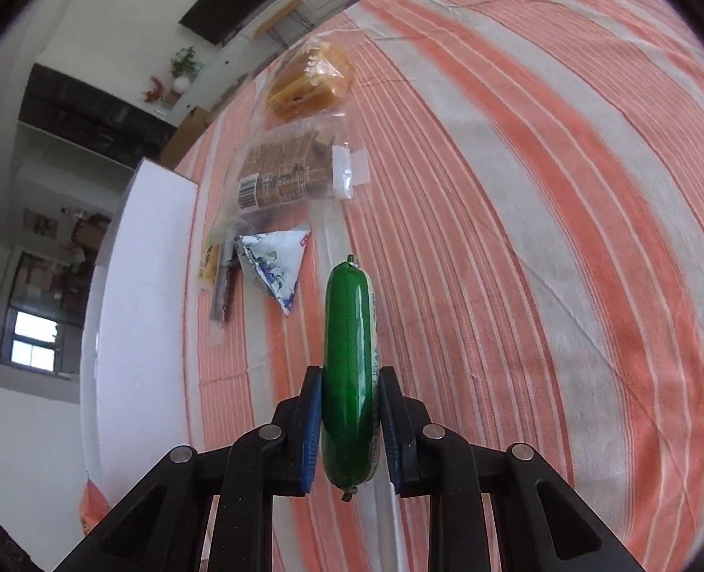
Ranking the point at (239, 374) and the green plastic-cased sausage at (350, 360) by depth, the farther comes out as the point at (239, 374).
In this photo, of the point at (452, 413) and the point at (391, 426), the one closer to the camera is the point at (391, 426).
The distance of the point at (197, 288) from the green plastic-cased sausage at (350, 360) is about 21.8 cm.
The point at (197, 288) lies at roughly 25.7 cm from the camera.
From where the picture was taken, the point at (479, 212) is about 12.0 cm away.
The camera is separated from the point at (244, 402) by 17.6 cm.
The distance from the camera to the point at (120, 137) is 215.5 cm.
